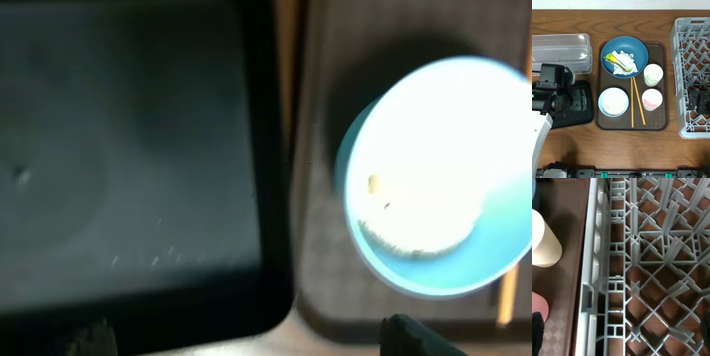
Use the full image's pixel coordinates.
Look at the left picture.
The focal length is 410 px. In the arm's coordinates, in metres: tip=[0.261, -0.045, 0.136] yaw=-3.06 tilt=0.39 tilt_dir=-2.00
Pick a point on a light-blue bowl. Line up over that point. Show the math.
Light-blue bowl: pixel (455, 178)
Spot straight below the gripper: (194, 220)
Gap right in the picture: about 0.157 m
Gap up in the picture: about 0.024 m
Picture right, in the arm's axes = (cos(yaw), sin(yaw)) = (cos(-3.06), sin(-3.06)) = (-0.997, -0.082)
Picture up, in the arm's axes = (-sin(yaw), cos(yaw)) = (0.082, -0.997)
Move = gap right * picture right + gap up * picture up = 0.157 * (-0.997, -0.082) + 0.024 * (0.082, -0.997) = (-0.155, -0.037) m
Target = tip + move = (0.261, -0.045) + (-0.155, -0.037) = (0.106, -0.082) m
Length of the move = sqrt((-0.155)^2 + (-0.037)^2) = 0.159 m
Already lined up (within 0.02 m)? 0.159 >= 0.02, so no
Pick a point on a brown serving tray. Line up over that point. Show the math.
Brown serving tray: pixel (336, 37)
Spot straight below the gripper: (194, 220)
Gap right in the picture: about 0.080 m
Gap up in the picture: about 0.103 m
Picture right, in the arm's axes = (cos(yaw), sin(yaw)) = (cos(-3.06), sin(-3.06)) = (-0.997, -0.082)
Picture up, in the arm's axes = (-sin(yaw), cos(yaw)) = (0.082, -0.997)
Move = gap right * picture right + gap up * picture up = 0.080 * (-0.997, -0.082) + 0.103 * (0.082, -0.997) = (-0.071, -0.109) m
Target = tip + move = (0.261, -0.045) + (-0.071, -0.109) = (0.190, -0.154) m
Length of the move = sqrt((-0.071)^2 + (-0.109)^2) = 0.130 m
Already lined up (within 0.02 m)? 0.130 >= 0.02, so no
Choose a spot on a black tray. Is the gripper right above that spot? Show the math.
Black tray: pixel (53, 152)
Spot straight below the gripper: (194, 220)
Gap right in the picture: about -0.073 m
Gap up in the picture: about 0.037 m
Picture right, in the arm's axes = (cos(yaw), sin(yaw)) = (cos(-3.06), sin(-3.06)) = (-0.997, -0.082)
Picture up, in the arm's axes = (-sin(yaw), cos(yaw)) = (0.082, -0.997)
Move = gap right * picture right + gap up * picture up = -0.073 * (-0.997, -0.082) + 0.037 * (0.082, -0.997) = (0.076, -0.031) m
Target = tip + move = (0.261, -0.045) + (0.076, -0.031) = (0.337, -0.076) m
Length of the move = sqrt(0.076^2 + (-0.031)^2) = 0.082 m
Lined up (within 0.02 m)? 0.082 >= 0.02, so no
